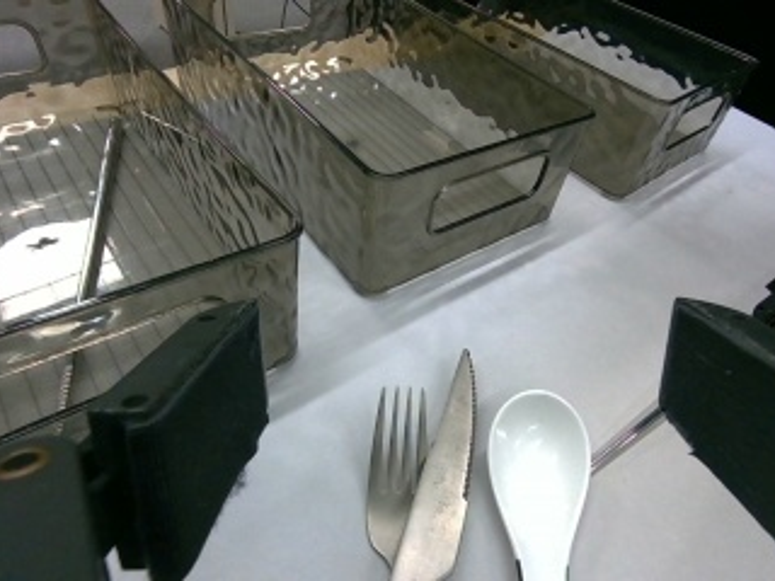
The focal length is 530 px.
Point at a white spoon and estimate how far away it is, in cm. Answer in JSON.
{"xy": [538, 468], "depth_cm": 22.3}
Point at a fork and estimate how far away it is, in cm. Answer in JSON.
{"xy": [395, 468], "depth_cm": 21.1}
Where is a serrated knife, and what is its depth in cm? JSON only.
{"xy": [444, 473], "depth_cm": 20.4}
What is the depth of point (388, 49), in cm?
42.1
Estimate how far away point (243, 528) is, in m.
0.19
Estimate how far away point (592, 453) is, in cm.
23.3
